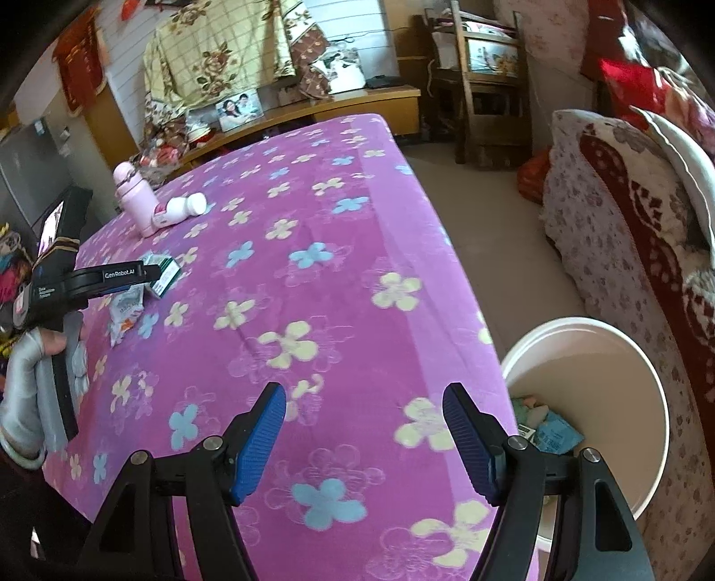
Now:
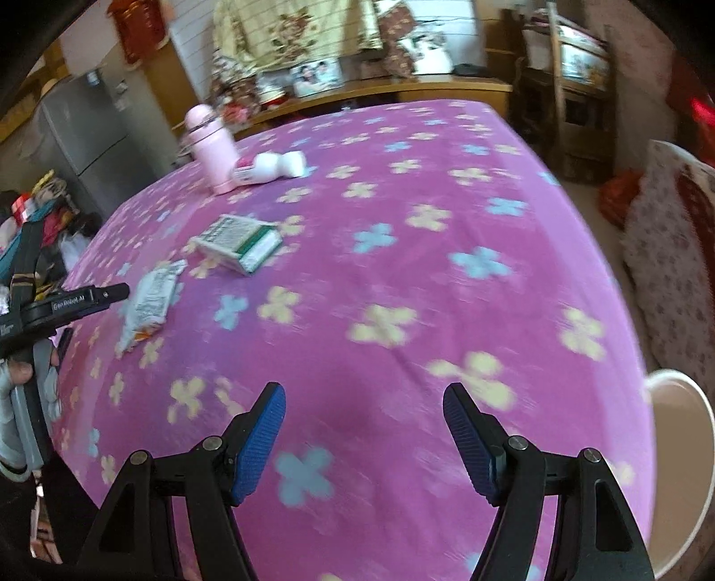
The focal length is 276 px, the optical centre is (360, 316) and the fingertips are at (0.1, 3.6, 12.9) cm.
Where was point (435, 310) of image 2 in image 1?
[269, 297]
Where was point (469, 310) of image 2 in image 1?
[294, 292]
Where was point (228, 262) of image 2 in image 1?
[146, 290]
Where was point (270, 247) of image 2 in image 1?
[173, 274]
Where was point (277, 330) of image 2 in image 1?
[174, 332]
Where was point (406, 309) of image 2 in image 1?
[250, 300]
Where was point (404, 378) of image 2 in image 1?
[244, 348]
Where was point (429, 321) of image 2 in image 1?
[264, 306]
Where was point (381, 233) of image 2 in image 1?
[246, 249]
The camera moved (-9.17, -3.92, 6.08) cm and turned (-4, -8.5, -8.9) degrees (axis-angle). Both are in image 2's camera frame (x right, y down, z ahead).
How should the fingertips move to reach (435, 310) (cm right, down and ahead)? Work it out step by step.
In image 1: (269, 297)
Lens distortion: small
With the camera's turn undone = (269, 297) rotated by (4, 8.5, 8.9) degrees = (317, 268)
Parallax in x = 317 - 435 = -118 px
Pixels from centre = 317 - 360 = -43 px
Depth = (focal length × move right - pixels from centre × move ahead) / parallax = (276 × (-9.17) - (-43) × 6.08) / (-118) = (-2530.92 - (-261.44)) / (-118) = -2269.48 / (-118) = 19.2 cm
Right of the camera = (x - centre x) × depth / focal length = (435 - 360) × 19.2 / 276 = 5.2 cm
Down from the camera = (y - centre y) × depth / focal length = (310 - 316) × 19.2 / 276 = -0.4 cm
From the fingertips = (right, down, depth) - fingertips = (5.2, -0.4, 19.2) - (0.1, 3.6, 12.9) = (5.1, -4.0, 6.3) cm
Between the fingers? no
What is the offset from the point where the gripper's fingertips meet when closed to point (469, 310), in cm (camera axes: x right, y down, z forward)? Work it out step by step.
In image 1: (294, 292)
Lens distortion: small
With the camera's turn undone = (294, 292) rotated by (4, 8.5, 8.9) degrees = (341, 267)
Parallax in x = 341 - 469 = -128 px
Pixels from centre = 341 - 360 = -19 px
Depth = (focal length × move right - pixels from centre × move ahead) / parallax = (276 × (-9.17) - (-19) × 6.08) / (-128) = (-2530.92 - (-115.52)) / (-128) = -2415.4 / (-128) = 18.9 cm
Right of the camera ≈ 7.8 cm
Down from the camera ≈ -0.4 cm
From the fingertips = (right, down, depth) - fingertips = (7.8, -0.4, 18.9) - (0.1, 3.6, 12.9) = (7.7, -4.0, 6.0) cm
Between the fingers? no
